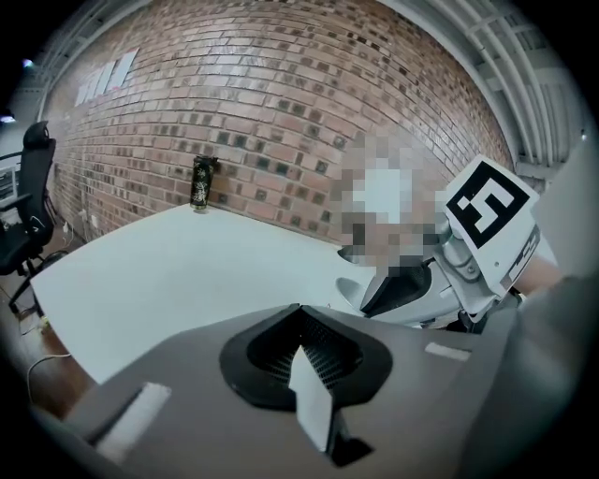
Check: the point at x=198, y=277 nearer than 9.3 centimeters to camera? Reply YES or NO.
NO
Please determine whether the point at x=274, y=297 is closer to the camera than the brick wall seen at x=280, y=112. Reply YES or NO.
YES
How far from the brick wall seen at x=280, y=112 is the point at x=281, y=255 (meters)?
0.536 meters
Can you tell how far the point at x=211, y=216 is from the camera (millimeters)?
463 millimeters
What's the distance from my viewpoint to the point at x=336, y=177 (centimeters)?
54.2 centimeters
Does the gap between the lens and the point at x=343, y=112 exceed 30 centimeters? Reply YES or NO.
YES
